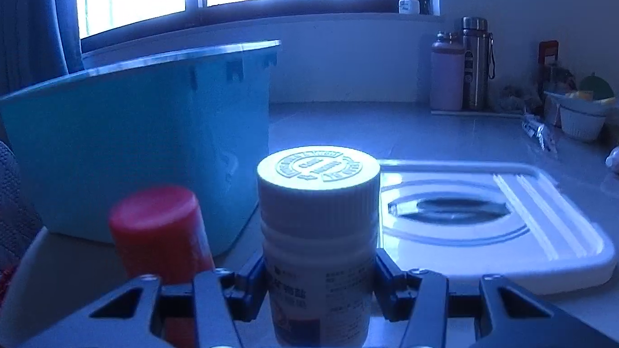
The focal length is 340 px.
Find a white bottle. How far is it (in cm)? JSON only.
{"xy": [319, 234], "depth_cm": 9.4}
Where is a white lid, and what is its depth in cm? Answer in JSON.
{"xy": [507, 229], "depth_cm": 27.1}
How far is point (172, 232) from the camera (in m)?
0.14
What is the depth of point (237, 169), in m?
0.29
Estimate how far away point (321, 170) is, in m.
0.10
